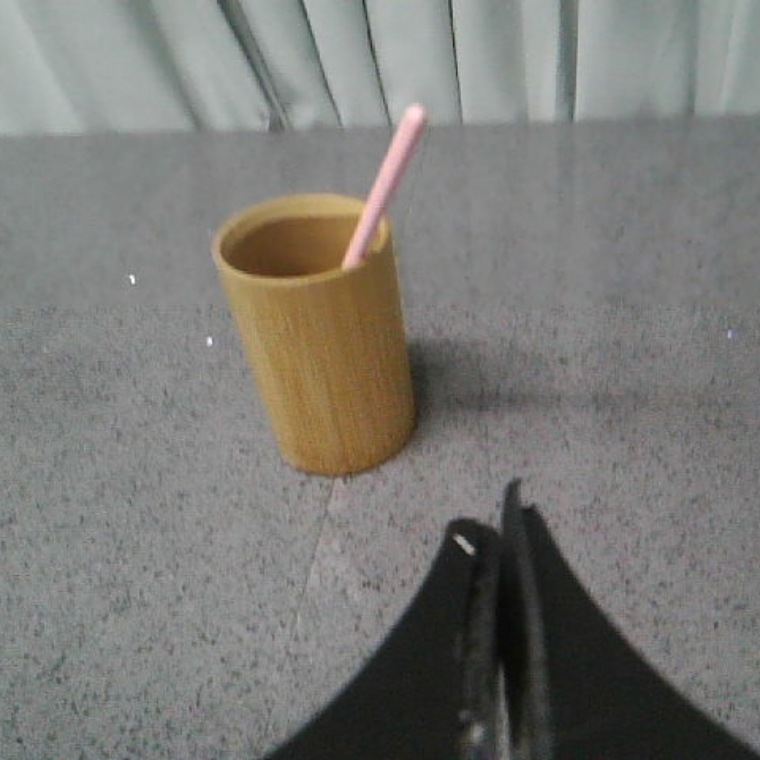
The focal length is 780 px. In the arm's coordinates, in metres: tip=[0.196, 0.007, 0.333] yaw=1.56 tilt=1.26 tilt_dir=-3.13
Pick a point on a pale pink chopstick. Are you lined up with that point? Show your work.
Pale pink chopstick: pixel (385, 189)
Where the gripper would land if lowered straight down: below the picture
Gap right in the picture ~ -0.045 m
Gap up in the picture ~ 0.213 m
Picture right, in the arm's axes = (cos(yaw), sin(yaw)) = (cos(1.56), sin(1.56)) = (0.011, 1.000)
Picture up, in the arm's axes = (-sin(yaw), cos(yaw)) = (-1.000, 0.011)
Move = gap right * picture right + gap up * picture up = -0.045 * (0.011, 1.000) + 0.213 * (-1.000, 0.011) = (-0.213, -0.043) m
Goal = tip + move = (0.196, 0.007) + (-0.213, -0.043) = (-0.017, -0.036) m
Distance to move = sqrt((-0.213)**2 + (-0.043)**2) = 0.217 m
Lined up (within 0.02 m)? 0.217 >= 0.02, so no
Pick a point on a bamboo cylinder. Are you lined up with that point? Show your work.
Bamboo cylinder: pixel (315, 331)
Where the gripper would land if lowered straight down: below the picture
Gap right in the picture ~ -0.089 m
Gap up in the picture ~ 0.213 m
Picture right, in the arm's axes = (cos(yaw), sin(yaw)) = (cos(1.56), sin(1.56)) = (0.011, 1.000)
Picture up, in the arm's axes = (-sin(yaw), cos(yaw)) = (-1.000, 0.011)
Move = gap right * picture right + gap up * picture up = -0.089 * (0.011, 1.000) + 0.213 * (-1.000, 0.011) = (-0.214, -0.087) m
Goal = tip + move = (0.196, 0.007) + (-0.214, -0.087) = (-0.018, -0.080) m
Distance to move = sqrt((-0.214)**2 + (-0.087)**2) = 0.231 m
Lined up (within 0.02 m)? 0.231 >= 0.02, so no
